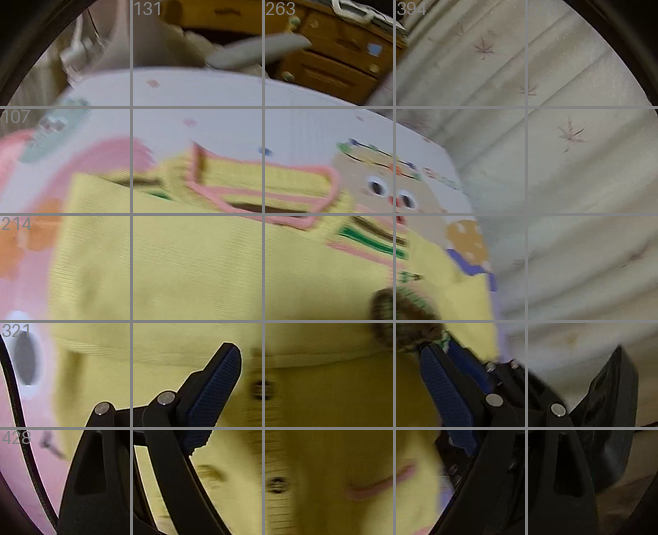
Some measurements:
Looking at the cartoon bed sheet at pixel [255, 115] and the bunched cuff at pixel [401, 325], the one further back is the cartoon bed sheet.
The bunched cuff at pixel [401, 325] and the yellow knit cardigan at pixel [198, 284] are 145 mm apart.
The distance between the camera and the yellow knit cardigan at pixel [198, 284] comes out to 144 mm.
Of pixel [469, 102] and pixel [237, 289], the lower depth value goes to pixel [237, 289].
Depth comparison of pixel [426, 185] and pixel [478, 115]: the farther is pixel [478, 115].
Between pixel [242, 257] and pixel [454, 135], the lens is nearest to pixel [242, 257].
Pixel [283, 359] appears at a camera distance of 156 mm.
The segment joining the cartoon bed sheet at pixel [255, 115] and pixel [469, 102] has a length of 527 mm.
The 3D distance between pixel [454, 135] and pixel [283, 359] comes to 639 mm.
